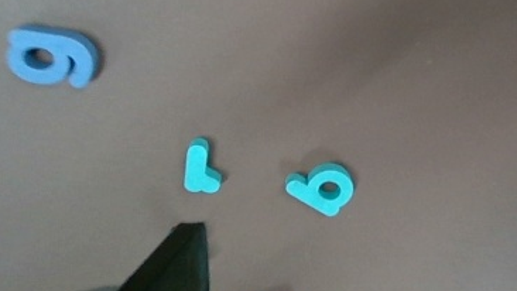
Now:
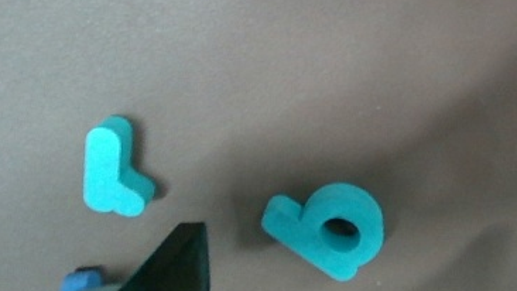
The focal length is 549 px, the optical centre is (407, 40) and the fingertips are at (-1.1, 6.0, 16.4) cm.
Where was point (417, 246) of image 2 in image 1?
[372, 193]
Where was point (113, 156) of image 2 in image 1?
[203, 160]
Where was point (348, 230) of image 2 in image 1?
[334, 188]
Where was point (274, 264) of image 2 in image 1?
[294, 210]
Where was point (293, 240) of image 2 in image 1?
[303, 196]
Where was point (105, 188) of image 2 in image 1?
[197, 178]
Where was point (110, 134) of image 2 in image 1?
[201, 148]
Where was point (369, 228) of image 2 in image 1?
[345, 185]
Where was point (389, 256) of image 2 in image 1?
[357, 200]
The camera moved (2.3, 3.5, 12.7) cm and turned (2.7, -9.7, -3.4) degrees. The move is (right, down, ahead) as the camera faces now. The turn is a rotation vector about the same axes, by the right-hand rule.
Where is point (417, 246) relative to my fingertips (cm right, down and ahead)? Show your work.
Match in image 1: (372, 193)
Lens distortion: small
Without the rotation = (372, 193) rotated by (-2.7, 9.7, 3.4) degrees = (455, 222)
Disparity in x = 455 - 417 = 38 px
Pixels from centre = 455 - 407 = 48 px
Depth = (focal length · move right - pixels from centre · move ahead) / disparity = (549 · 2.3 - 48 · 12.7) / 38 = (1262.7 - 609.6) / 38 = 653.1 / 38 = 17.2 cm
Right of the camera = (x - centre x) · depth / focal length = (417 - 407) · 17.2 / 549 = 0.3 cm
Down from the camera = (y - centre y) · depth / focal length = (246 - 40) · 17.2 / 549 = 6.5 cm
From the fingertips = (right, down, depth) - fingertips = (0.3, 6.5, 17.2) - (-1.1, 6.0, 16.4) = (1.4, 0.5, 0.8) cm
Between the fingers? maybe
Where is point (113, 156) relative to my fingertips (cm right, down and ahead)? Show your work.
Match in image 1: (203, 160)
Lens distortion: small
Without the rotation = (203, 160) rotated by (-2.7, 9.7, 3.4) degrees = (295, 172)
Disparity in x = 295 - 113 = 182 px
Pixels from centre = 295 - 407 = -112 px
Depth = (focal length · move right - pixels from centre · move ahead) / disparity = (549 · 2.3 - (-112) · 12.7) / 182 = (1262.7 - (-1422.4)) / 182 = 2685.1 / 182 = 14.8 cm
Right of the camera = (x - centre x) · depth / focal length = (113 - 407) · 14.8 / 549 = -7.9 cm
Down from the camera = (y - centre y) · depth / focal length = (156 - 40) · 14.8 / 549 = 3.1 cm
From the fingertips = (right, down, depth) - fingertips = (-7.9, 3.1, 14.8) - (-1.1, 6.0, 16.4) = (-6.8, -2.9, -1.6) cm
Between the fingers? no
